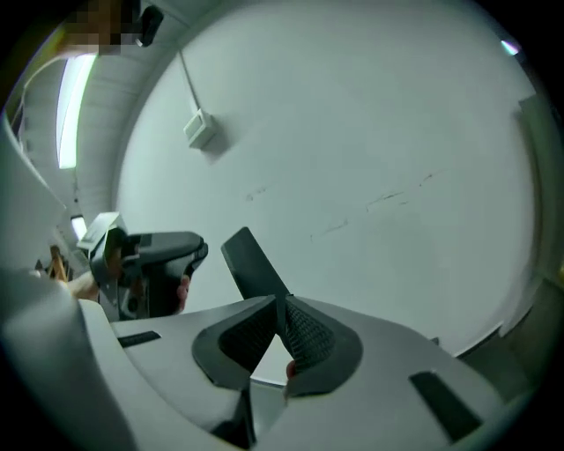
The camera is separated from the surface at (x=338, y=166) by 25.2 centimetres.
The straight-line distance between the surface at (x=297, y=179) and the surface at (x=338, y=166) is 9.4 centimetres.
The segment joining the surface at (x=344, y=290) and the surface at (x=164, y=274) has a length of 36.5 centimetres.
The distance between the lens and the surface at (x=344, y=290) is 29.9 centimetres.
